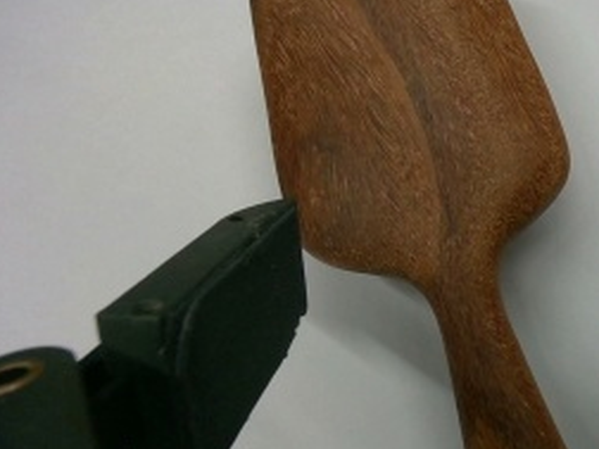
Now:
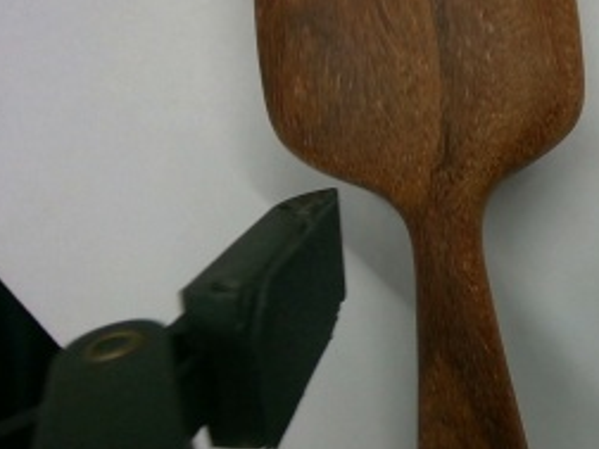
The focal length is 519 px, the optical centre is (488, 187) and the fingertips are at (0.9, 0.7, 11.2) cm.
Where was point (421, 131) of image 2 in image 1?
[424, 209]
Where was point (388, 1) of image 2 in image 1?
[378, 109]
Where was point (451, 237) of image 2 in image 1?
[470, 299]
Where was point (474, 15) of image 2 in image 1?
[452, 104]
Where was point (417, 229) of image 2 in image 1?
[436, 299]
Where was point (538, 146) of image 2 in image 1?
[534, 201]
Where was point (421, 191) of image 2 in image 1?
[434, 262]
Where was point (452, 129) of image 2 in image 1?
[451, 201]
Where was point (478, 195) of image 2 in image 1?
[488, 256]
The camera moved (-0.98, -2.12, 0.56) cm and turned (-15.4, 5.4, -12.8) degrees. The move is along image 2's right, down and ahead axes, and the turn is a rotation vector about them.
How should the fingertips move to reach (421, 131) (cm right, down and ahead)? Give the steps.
Same point in image 1: (424, 209)
Lens distortion: small
Without the rotation = (424, 209) rotated by (15.4, -5.4, 12.8) degrees = (384, 46)
Parallax in y = 46 - 131 = -85 px
Pixels from centre = 46 - 187 = -141 px
Depth = (focal length * move down - pixels from centre * move ahead) / parallax = (519 * (-2.12) - (-141) * 0.56) / (-85) = (-1100.28 - (-78.96)) / (-85) = -1021.32 / (-85) = 12.0 cm
Right of the camera = (x - centre x) * depth / focal length = (421 - 488) * 12.0 / 519 = -1.5 cm
Down from the camera = (y - centre y) * depth / focal length = (131 - 187) * 12.0 / 519 = -1.3 cm
Offset = (right, down, depth) - fingertips = (-1.5, -1.3, 12.0) - (0.9, 0.7, 11.2) = (-2.4, -2.0, 0.8) cm
Between the fingers? maybe
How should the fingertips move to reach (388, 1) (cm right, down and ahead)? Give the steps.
Same point in image 1: (378, 109)
Lens distortion: small
Without the rotation = (378, 109) rotated by (15.4, -5.4, 12.8) degrees = (353, -78)
Parallax in y = -78 - 1 = -79 px
Pixels from centre = -78 - 187 = -265 px
Depth = (focal length * move down - pixels from centre * move ahead) / parallax = (519 * (-2.12) - (-265) * 0.56) / (-79) = (-1100.28 - (-148.4)) / (-79) = -951.88 / (-79) = 12.0 cm
Right of the camera = (x - centre x) * depth / focal length = (388 - 488) * 12.0 / 519 = -2.3 cm
Down from the camera = (y - centre y) * depth / focal length = (1 - 187) * 12.0 / 519 = -4.3 cm
Offset = (right, down, depth) - fingertips = (-2.3, -4.3, 12.0) - (0.9, 0.7, 11.2) = (-3.2, -5.0, 0.8) cm
Between the fingers? no
